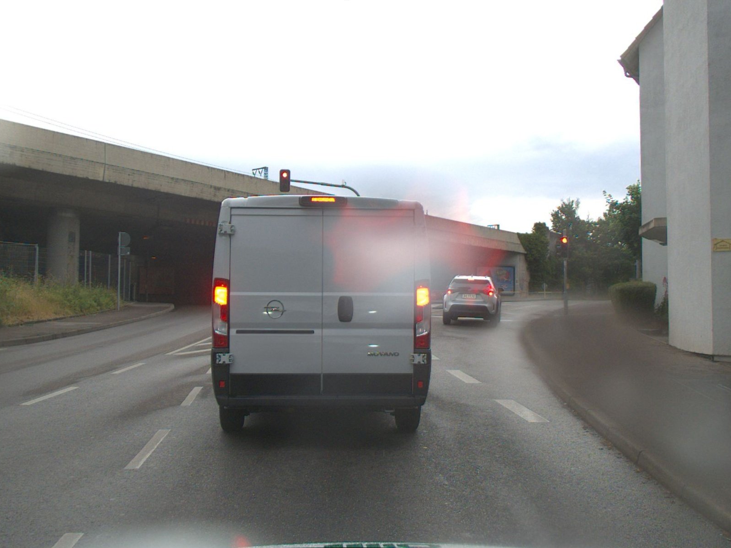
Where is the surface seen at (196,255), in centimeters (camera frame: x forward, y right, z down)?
(6724, -1552, -161)

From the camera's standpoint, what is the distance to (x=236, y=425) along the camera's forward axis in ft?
21.3

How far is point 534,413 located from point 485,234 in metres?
58.4

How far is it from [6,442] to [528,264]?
230 ft

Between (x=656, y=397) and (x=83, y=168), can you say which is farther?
(x=83, y=168)

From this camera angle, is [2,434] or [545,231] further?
[545,231]

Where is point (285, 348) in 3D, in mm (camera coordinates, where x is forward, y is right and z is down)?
(6651, -721, 645)

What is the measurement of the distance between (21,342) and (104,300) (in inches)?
475

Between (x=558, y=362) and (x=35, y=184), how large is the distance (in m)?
29.0

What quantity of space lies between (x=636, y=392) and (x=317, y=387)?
465 cm

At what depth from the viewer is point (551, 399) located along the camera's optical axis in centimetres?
961

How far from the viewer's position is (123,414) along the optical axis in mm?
8161

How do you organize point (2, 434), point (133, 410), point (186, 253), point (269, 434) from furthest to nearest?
point (186, 253) > point (133, 410) > point (2, 434) > point (269, 434)

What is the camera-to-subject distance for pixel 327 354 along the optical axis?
263 inches

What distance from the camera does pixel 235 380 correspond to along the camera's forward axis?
21.6 feet

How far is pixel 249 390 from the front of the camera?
6.53 meters

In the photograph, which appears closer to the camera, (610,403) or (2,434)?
(2,434)

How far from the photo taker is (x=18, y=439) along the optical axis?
7.01 metres

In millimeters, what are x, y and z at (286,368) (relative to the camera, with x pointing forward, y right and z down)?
(6615, -710, 809)

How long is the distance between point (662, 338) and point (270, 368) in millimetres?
12209

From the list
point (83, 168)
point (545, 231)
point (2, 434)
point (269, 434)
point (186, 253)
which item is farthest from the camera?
point (545, 231)

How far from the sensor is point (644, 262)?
87.7 feet

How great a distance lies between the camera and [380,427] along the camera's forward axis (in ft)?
23.3
